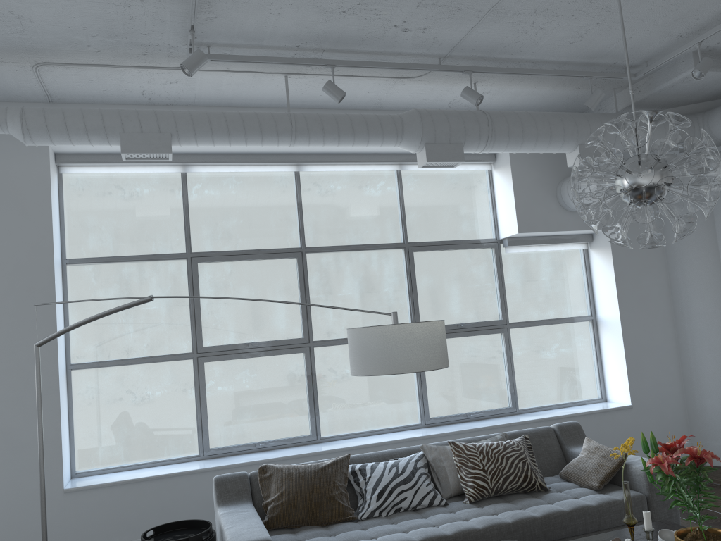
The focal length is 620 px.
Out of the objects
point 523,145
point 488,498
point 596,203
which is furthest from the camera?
point 523,145

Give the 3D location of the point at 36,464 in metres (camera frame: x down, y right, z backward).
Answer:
(1.27, -2.12, -4.08)

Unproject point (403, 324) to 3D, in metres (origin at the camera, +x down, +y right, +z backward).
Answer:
(0.22, 0.18, -2.53)

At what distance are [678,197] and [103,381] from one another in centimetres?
1630

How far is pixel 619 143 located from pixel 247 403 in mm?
16638

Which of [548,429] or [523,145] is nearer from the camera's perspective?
[548,429]

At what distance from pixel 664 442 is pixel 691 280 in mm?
1460

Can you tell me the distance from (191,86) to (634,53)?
3122 millimetres

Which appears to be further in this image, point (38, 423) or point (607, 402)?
point (607, 402)

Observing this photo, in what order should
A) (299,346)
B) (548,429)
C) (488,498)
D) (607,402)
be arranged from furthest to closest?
(607,402) → (299,346) → (548,429) → (488,498)

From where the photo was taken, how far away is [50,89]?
4.14m

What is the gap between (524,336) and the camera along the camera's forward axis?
26389 millimetres

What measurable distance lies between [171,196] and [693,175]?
61.9 feet

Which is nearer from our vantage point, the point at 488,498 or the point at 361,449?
the point at 488,498

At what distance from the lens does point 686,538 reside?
235 centimetres

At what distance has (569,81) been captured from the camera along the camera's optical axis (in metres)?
4.84

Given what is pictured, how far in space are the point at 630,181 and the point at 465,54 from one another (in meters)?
2.22

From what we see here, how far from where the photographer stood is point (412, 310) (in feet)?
17.5

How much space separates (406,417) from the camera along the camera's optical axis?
2304 centimetres

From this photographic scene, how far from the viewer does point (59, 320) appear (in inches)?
171

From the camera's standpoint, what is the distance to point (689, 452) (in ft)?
7.44

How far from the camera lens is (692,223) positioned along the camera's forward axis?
234 cm

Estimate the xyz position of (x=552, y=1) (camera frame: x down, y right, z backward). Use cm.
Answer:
(-154, 110, -358)
